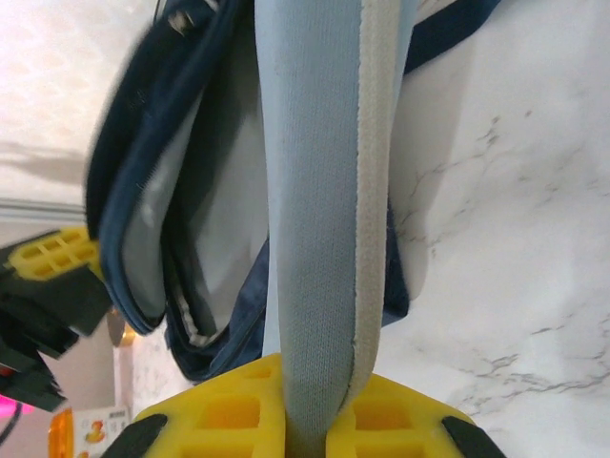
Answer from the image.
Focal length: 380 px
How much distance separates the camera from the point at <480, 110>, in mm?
206mm

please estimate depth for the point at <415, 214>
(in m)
0.236m

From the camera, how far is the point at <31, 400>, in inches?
8.2in

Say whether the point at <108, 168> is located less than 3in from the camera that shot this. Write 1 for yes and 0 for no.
0

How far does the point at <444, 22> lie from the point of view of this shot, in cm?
22.4cm

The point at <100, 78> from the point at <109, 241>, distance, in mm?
440mm

